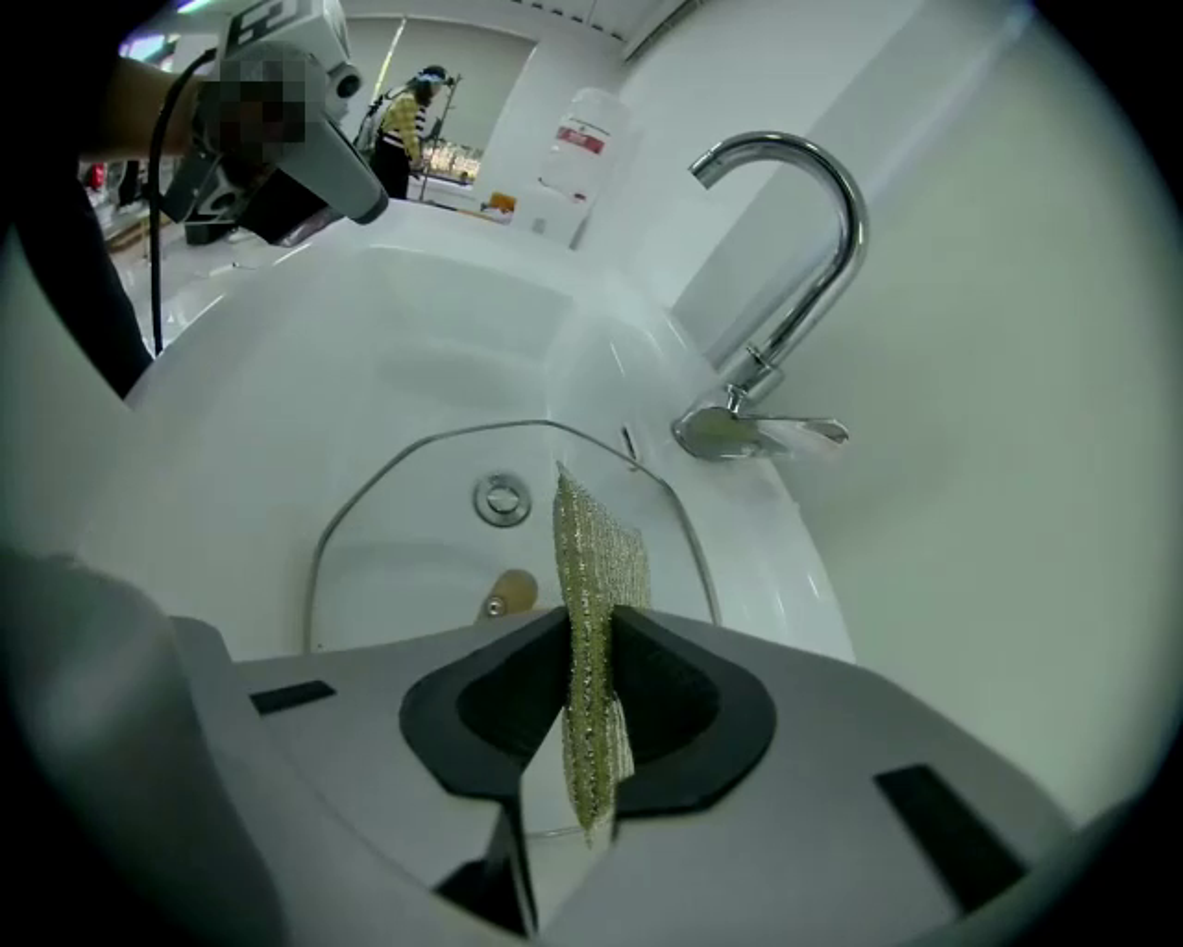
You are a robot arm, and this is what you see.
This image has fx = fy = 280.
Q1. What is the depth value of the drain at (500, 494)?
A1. 12.1 inches

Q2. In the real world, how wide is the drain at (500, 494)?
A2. 2.5 inches

